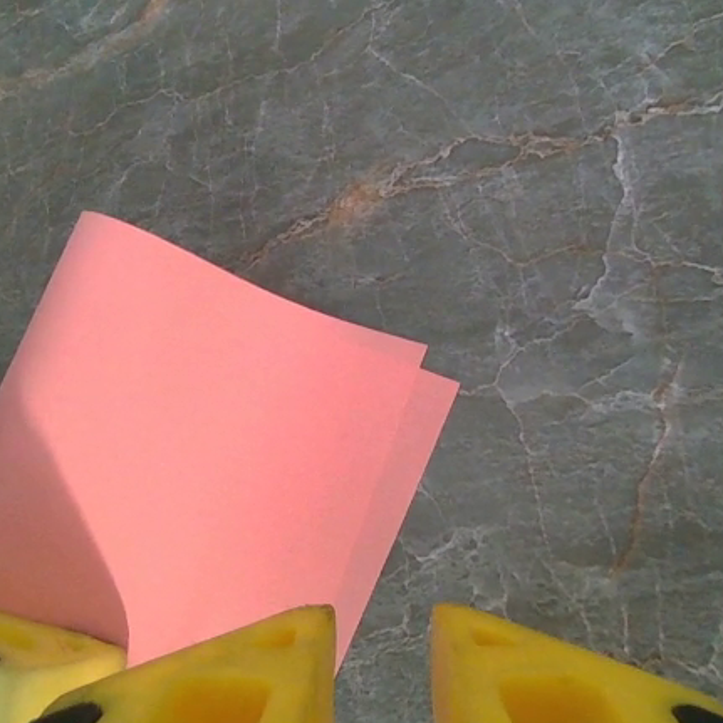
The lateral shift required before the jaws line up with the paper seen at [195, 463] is 4.1 cm to the left.
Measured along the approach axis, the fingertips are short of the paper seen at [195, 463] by 5.2 cm.
